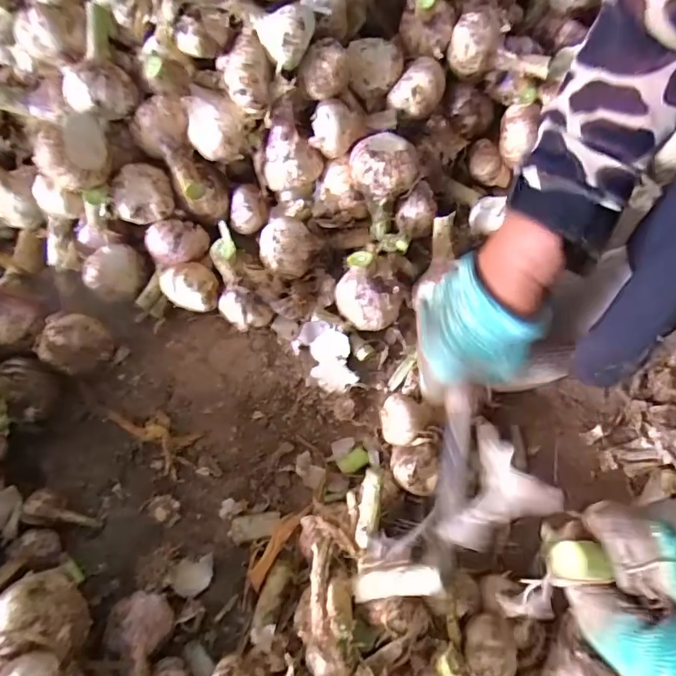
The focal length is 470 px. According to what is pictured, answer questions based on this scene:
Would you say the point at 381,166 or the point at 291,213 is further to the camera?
the point at 291,213

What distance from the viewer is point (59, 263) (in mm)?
456

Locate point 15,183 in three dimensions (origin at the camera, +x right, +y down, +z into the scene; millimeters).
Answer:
(-313, -150, 458)

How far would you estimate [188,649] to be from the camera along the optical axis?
0.375 m

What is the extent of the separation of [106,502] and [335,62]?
0.422 meters

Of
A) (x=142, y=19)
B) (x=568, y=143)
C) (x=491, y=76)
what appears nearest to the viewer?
(x=568, y=143)

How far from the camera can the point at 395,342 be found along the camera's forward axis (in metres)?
0.456

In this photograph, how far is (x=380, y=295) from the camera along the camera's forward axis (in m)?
0.416

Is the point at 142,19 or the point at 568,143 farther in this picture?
the point at 142,19

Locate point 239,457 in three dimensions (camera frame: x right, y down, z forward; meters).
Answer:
(-0.089, 0.108, 0.428)

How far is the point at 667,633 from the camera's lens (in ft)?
0.592

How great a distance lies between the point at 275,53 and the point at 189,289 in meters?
0.204

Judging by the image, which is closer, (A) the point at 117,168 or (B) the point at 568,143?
(B) the point at 568,143

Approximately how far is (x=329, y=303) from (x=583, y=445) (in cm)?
26.2

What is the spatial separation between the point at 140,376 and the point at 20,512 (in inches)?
5.59

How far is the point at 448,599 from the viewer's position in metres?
0.336

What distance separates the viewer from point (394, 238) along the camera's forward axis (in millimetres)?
447

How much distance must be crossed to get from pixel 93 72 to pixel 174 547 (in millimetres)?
396

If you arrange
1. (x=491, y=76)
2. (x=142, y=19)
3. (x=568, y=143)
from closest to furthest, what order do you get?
1. (x=568, y=143)
2. (x=142, y=19)
3. (x=491, y=76)

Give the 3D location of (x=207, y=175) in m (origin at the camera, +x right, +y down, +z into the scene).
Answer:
(-0.122, -0.152, 0.442)

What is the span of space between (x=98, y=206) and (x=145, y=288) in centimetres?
8.1

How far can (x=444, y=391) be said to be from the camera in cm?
33.7

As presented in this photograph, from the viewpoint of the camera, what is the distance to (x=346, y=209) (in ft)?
1.453
